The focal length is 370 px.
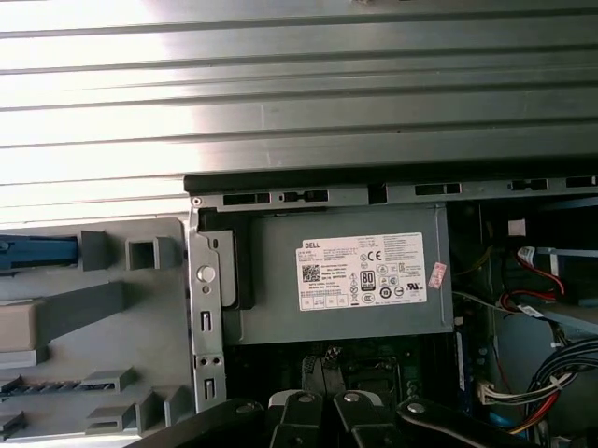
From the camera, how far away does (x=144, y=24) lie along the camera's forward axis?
38.4cm

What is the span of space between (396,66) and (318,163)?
0.133m

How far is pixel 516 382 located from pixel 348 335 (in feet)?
0.822

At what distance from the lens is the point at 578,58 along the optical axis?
0.392 meters

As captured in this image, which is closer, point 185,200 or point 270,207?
point 270,207

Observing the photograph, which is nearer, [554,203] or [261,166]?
[554,203]

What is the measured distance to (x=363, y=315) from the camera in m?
0.222

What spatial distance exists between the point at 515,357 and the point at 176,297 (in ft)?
1.137

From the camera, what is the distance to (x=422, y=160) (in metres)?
0.385

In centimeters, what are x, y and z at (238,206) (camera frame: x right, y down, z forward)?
(-3.5, -1.2, 21.2)

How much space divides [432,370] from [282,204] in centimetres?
25.4

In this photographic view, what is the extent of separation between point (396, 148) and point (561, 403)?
31.1 cm

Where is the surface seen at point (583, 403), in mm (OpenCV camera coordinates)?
(290, 179, 374)

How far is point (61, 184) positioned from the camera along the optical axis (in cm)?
37.8

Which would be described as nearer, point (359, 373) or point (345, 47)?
point (359, 373)

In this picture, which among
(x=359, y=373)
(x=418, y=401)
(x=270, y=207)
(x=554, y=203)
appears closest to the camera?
(x=418, y=401)

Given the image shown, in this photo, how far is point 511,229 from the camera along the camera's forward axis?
0.231 meters

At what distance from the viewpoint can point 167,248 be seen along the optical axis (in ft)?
1.157

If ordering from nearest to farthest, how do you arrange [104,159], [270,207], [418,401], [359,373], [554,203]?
[418,401]
[270,207]
[554,203]
[359,373]
[104,159]

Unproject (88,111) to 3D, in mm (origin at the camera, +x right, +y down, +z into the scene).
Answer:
(-219, -121, 381)

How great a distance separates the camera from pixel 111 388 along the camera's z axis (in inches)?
13.62

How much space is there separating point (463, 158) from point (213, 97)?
26.9 cm

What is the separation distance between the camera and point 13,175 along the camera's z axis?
37.8 centimetres
